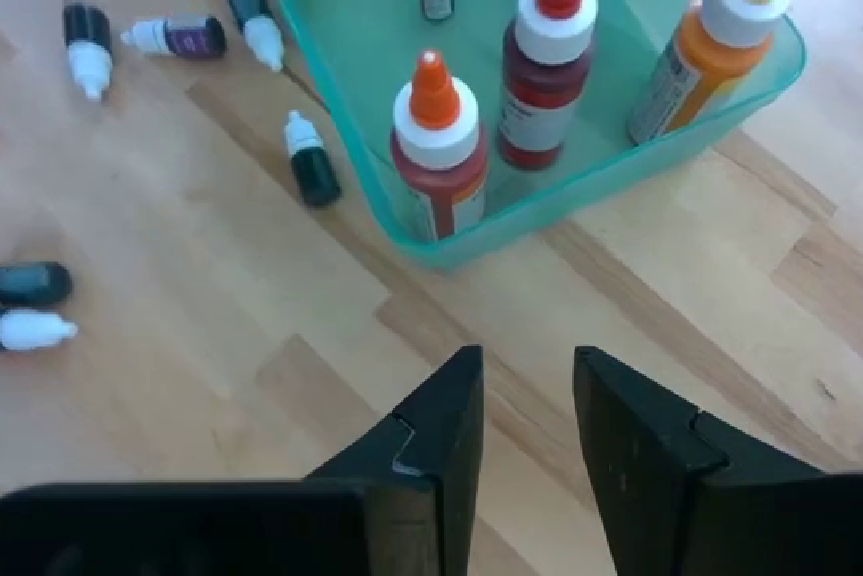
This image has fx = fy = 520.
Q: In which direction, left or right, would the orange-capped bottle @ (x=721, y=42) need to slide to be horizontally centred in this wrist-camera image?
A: Left
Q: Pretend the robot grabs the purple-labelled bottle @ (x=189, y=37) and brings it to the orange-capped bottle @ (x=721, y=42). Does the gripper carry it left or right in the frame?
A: Right
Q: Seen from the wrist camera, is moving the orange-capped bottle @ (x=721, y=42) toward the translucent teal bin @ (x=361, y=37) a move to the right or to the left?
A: Left
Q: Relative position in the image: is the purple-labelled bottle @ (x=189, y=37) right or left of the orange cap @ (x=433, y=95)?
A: Left
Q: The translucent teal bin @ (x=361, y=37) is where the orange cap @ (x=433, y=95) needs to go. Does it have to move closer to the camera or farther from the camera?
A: Farther
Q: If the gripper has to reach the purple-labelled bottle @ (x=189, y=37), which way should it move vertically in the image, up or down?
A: Up
